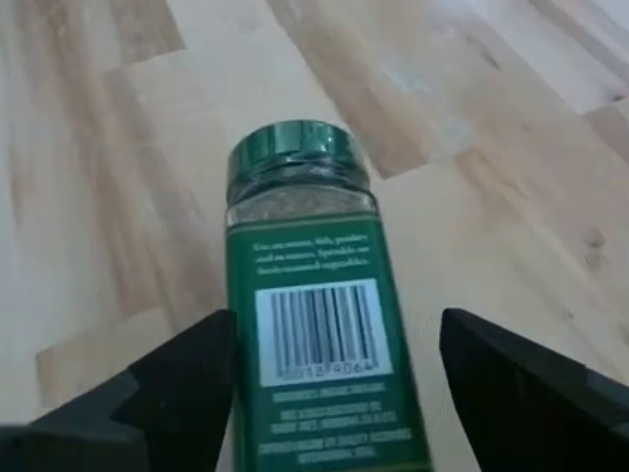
The distance between the lens and the surface at (215,360) is 0.085 m.
The distance from the camera to the surface at (209,395) is 0.083 m.
Seen from the camera, the surface at (426,93) lies further off than the surface at (562,306) by about 0.051 m.
